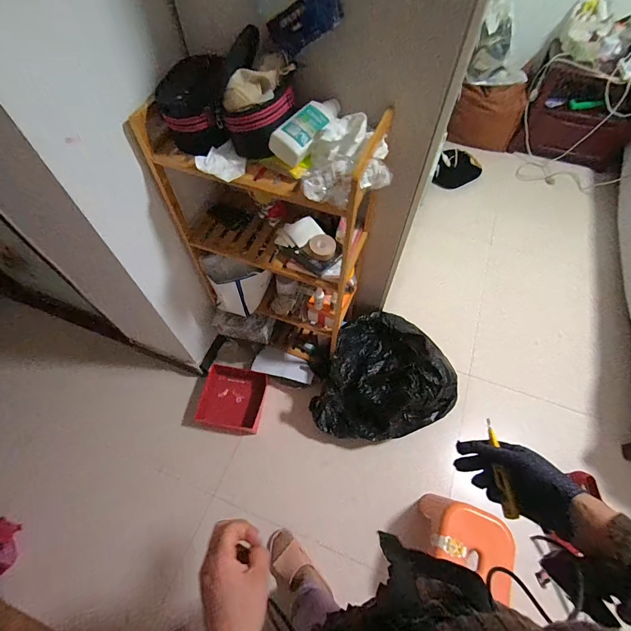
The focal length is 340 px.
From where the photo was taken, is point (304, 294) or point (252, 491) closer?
point (304, 294)

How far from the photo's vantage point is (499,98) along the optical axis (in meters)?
2.257

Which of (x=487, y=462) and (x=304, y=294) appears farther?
(x=304, y=294)

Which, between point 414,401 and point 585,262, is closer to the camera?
point 414,401

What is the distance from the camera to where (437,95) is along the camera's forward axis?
725 mm

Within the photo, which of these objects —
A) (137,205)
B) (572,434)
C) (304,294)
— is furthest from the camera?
(572,434)

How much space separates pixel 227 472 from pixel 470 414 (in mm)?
1111

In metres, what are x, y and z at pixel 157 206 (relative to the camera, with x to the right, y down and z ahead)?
(-0.425, -0.292, 0.911)

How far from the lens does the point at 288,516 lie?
139.7 cm

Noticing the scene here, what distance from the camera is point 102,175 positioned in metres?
0.736

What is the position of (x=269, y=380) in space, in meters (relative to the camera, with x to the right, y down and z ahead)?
(-0.203, 0.288, 1.509)

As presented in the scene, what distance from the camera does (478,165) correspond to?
7.890ft

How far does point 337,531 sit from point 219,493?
50.0 cm

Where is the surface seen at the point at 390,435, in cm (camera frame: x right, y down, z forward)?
(29.8, 47.9, 135.3)

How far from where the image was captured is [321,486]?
55.80 inches

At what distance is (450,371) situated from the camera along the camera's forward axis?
133.5 cm

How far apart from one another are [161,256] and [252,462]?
931 millimetres

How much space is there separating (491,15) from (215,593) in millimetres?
2757

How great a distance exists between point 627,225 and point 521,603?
207.0 cm

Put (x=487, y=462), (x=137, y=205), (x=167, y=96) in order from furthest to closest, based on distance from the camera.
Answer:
(x=137, y=205) > (x=167, y=96) > (x=487, y=462)

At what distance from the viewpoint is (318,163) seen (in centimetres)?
73.2

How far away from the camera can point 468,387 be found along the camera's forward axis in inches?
63.60

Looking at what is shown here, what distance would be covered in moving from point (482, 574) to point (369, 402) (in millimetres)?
616
